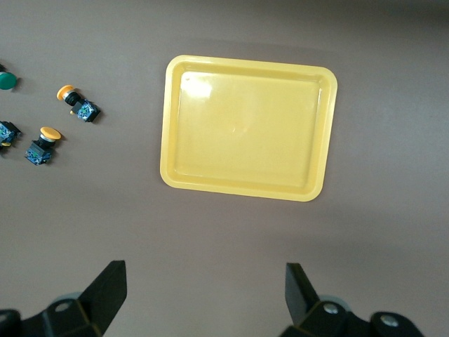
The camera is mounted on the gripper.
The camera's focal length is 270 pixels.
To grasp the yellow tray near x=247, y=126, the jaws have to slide right.
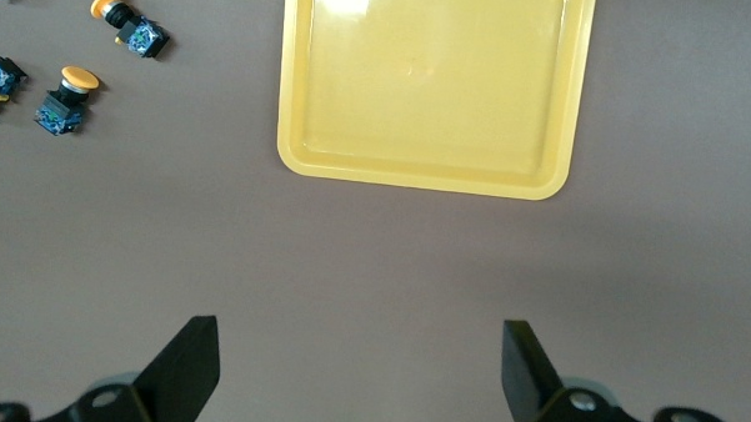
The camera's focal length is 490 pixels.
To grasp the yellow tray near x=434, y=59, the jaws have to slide right.
